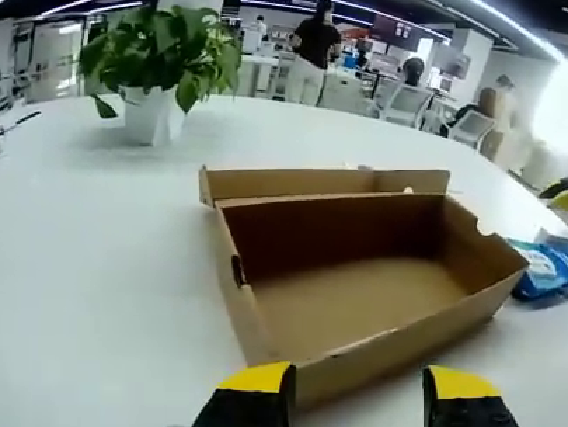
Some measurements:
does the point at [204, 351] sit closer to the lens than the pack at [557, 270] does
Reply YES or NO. YES
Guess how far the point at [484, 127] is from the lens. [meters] 2.400 meters
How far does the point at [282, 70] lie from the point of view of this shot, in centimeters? 282.4 centimeters
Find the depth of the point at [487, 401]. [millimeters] 61 millimeters
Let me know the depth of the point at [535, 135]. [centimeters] 337.3 centimeters
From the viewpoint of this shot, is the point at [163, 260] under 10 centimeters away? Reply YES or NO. NO
